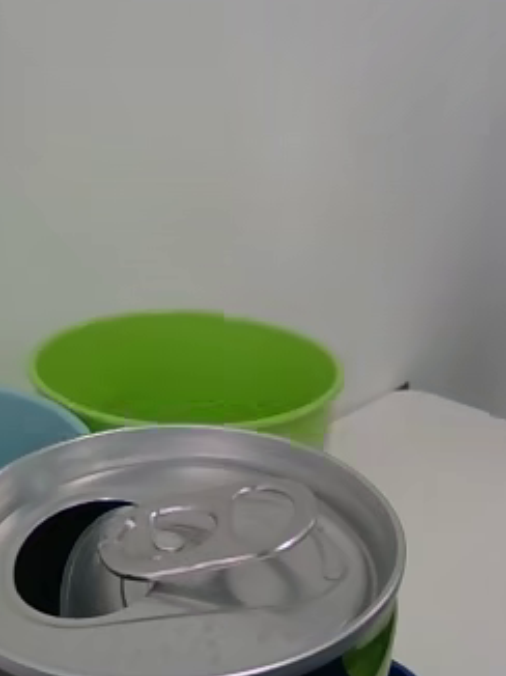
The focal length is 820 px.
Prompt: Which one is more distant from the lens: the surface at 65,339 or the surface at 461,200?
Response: The surface at 461,200

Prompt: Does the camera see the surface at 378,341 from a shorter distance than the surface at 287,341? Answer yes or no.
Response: No

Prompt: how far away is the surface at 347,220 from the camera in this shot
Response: Around 79.8 centimetres

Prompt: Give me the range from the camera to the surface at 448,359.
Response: Around 107.0 centimetres

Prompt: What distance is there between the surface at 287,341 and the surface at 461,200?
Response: Around 54.3 centimetres

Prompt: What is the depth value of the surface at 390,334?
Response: Around 93.1 centimetres

